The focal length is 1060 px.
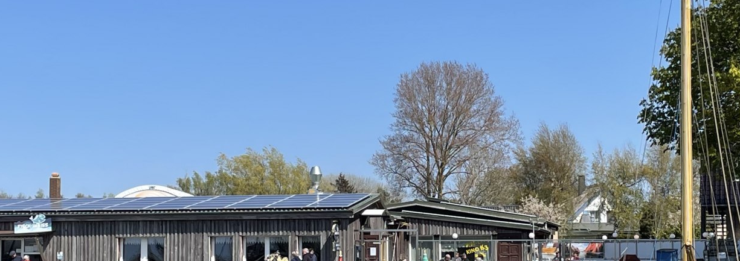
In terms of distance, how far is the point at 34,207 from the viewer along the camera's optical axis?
34178 millimetres

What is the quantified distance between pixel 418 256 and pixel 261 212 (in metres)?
7.06

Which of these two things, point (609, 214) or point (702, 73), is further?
point (609, 214)

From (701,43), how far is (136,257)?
18.1 metres

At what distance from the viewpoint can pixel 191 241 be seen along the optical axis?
107 feet

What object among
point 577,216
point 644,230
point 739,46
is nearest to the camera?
point 739,46

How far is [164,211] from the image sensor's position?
107 ft

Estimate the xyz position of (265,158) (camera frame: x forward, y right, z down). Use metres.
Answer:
(65.64, -6.49, 1.77)

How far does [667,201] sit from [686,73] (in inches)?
1562

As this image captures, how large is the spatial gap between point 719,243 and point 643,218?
60.5ft

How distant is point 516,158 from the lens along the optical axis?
6377 centimetres

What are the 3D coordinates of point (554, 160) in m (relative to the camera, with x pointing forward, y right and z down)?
(64.33, 11.30, 1.81)

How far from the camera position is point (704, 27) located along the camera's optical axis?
26.4 m

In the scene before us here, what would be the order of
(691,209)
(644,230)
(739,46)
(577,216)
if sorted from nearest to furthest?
(691,209) → (739,46) → (644,230) → (577,216)

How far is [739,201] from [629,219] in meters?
21.0

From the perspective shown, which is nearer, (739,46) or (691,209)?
(691,209)

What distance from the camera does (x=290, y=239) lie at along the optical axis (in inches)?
1251

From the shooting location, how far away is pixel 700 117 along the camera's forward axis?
3030cm

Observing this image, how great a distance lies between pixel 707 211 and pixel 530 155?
21.2m

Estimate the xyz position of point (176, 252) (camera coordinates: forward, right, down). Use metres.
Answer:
(32.56, -5.98, 3.78)

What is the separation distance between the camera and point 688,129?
19814 mm

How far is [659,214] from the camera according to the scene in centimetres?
5216

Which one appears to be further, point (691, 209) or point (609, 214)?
point (609, 214)
